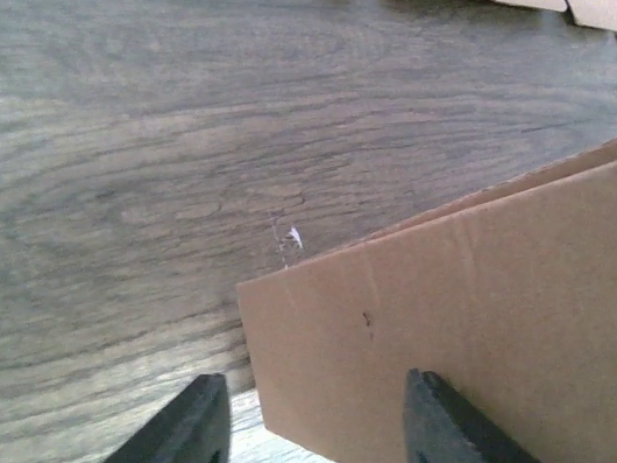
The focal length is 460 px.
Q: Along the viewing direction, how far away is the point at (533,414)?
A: 7.5 centimetres
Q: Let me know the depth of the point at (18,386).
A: 18.3 centimetres
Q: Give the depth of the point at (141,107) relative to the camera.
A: 23.0 centimetres
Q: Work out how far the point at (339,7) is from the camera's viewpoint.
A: 29.0 centimetres
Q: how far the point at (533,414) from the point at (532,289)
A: 2.2 centimetres
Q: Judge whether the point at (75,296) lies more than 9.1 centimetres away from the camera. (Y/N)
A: Y
